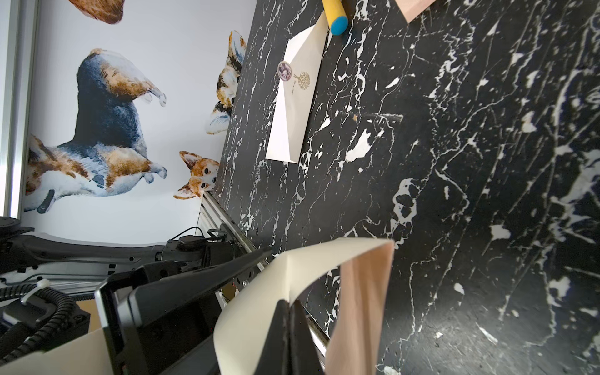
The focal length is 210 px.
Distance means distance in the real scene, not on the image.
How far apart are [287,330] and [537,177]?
197 millimetres

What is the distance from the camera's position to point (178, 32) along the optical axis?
54.3 centimetres

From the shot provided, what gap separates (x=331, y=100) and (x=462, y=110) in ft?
0.54

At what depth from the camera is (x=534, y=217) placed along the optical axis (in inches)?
5.73

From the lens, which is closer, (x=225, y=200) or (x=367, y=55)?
(x=367, y=55)

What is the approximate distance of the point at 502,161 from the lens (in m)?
0.16

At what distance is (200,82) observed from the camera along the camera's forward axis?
0.61m

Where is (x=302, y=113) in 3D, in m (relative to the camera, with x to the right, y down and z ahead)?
(0.018, -0.114, 0.336)

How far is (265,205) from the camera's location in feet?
1.37

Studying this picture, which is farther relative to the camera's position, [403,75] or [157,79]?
[157,79]

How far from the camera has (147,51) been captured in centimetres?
52.3

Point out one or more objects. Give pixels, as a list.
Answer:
- cream letter paper (292, 269)
- tan envelope (360, 292)

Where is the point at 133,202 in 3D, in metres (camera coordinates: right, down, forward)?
(-0.469, 0.036, 0.624)

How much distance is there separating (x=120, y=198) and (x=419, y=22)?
75.6cm

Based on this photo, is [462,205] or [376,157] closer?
[462,205]

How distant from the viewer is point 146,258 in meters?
0.34

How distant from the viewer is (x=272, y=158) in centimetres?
41.6

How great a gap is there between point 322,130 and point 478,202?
0.20 metres
